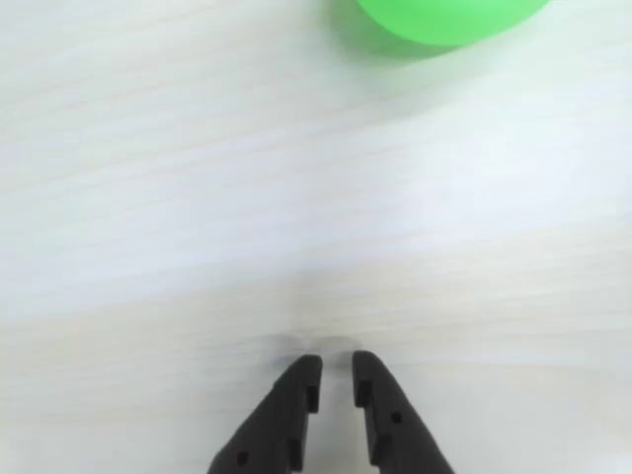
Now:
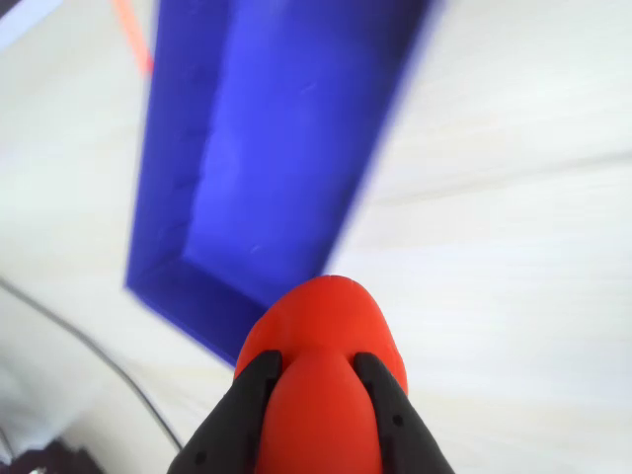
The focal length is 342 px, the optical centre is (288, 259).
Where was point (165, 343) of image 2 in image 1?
out of view
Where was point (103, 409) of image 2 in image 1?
out of view
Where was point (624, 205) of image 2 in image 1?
[44, 95]
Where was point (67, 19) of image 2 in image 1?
out of view
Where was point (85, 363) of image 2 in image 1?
out of view
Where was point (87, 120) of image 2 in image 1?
out of view
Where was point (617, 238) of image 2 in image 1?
[41, 133]
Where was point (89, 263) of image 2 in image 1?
out of view
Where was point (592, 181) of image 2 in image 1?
[19, 73]
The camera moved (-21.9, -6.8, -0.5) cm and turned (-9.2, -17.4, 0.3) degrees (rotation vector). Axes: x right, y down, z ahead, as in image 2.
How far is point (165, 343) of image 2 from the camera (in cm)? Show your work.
Same point in image 1: out of view, so can't triangulate
Depth by eye ~ 34.4 cm
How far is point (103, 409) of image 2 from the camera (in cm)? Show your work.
Same point in image 1: out of view, so can't triangulate
Depth by eye ~ 42.6 cm
